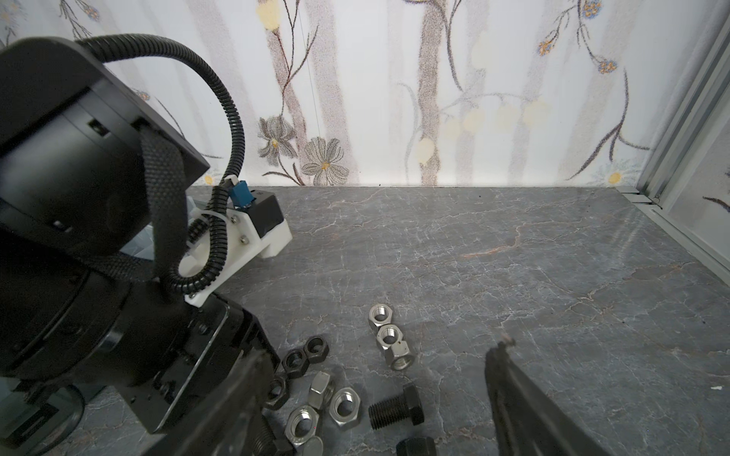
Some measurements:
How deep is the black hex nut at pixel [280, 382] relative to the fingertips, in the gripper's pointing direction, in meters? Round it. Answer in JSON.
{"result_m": 0.08}
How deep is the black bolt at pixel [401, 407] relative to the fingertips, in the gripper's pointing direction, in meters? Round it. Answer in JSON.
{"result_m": 0.05}
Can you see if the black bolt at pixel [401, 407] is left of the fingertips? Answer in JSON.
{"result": false}
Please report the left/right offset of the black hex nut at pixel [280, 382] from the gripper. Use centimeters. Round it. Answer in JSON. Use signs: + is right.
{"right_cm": -8}
